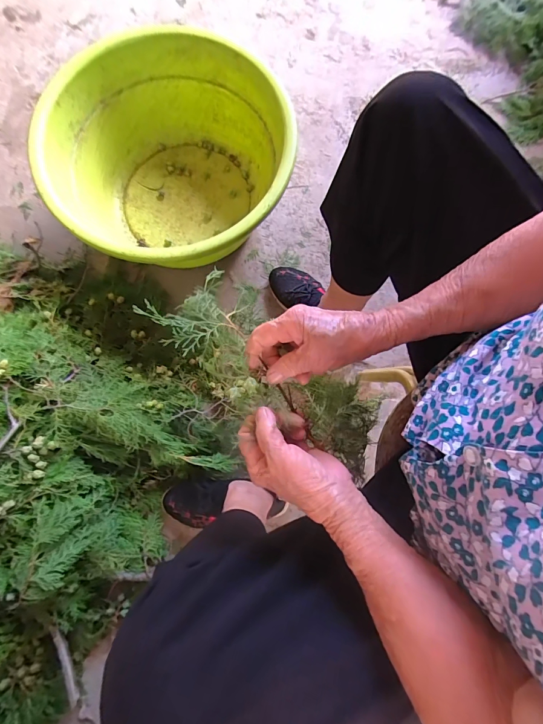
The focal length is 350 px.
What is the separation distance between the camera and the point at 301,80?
32.84 inches

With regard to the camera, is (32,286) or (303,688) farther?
(32,286)

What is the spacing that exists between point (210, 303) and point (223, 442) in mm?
397

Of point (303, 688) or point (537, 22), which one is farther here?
point (537, 22)

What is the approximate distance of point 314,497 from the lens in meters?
0.295

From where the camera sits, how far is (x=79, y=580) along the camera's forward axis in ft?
1.849

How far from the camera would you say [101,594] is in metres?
0.609

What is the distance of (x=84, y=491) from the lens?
1.925 ft

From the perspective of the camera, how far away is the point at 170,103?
742 mm

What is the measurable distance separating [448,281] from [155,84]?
2.441ft

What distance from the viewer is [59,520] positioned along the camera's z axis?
53.7 cm

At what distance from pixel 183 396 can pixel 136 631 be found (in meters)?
0.462

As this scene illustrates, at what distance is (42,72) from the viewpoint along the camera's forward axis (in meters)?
0.836

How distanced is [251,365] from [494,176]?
1.062ft

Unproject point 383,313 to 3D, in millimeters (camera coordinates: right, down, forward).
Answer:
(101, -44, 314)

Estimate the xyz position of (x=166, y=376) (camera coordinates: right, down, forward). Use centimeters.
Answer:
(-21.2, 3.0, 70.2)

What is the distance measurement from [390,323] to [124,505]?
0.603 meters

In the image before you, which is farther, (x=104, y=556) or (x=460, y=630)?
(x=104, y=556)

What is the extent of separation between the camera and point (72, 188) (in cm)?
64.4

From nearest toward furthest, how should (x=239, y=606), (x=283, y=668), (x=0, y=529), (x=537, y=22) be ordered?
(x=283, y=668)
(x=239, y=606)
(x=0, y=529)
(x=537, y=22)

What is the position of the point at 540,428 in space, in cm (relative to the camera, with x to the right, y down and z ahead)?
(16.1, 4.0, 20.9)

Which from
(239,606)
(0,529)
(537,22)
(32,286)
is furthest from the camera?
(537,22)

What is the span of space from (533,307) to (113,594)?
74.7 cm
